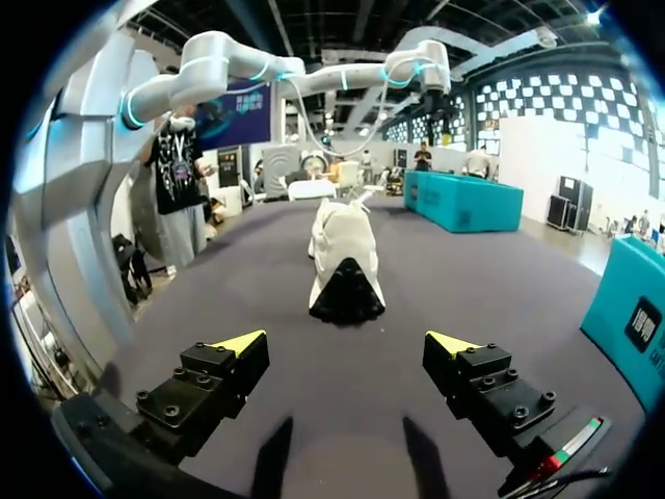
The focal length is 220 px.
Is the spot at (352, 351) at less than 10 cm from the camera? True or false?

false

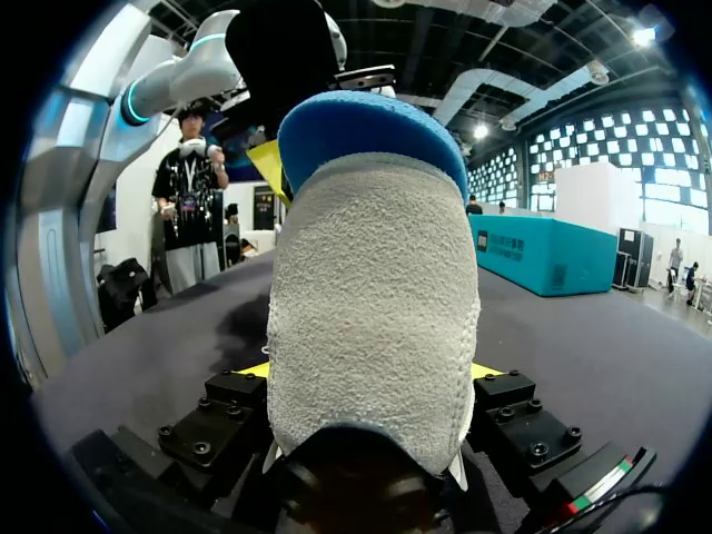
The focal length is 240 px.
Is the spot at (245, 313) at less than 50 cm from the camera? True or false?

true

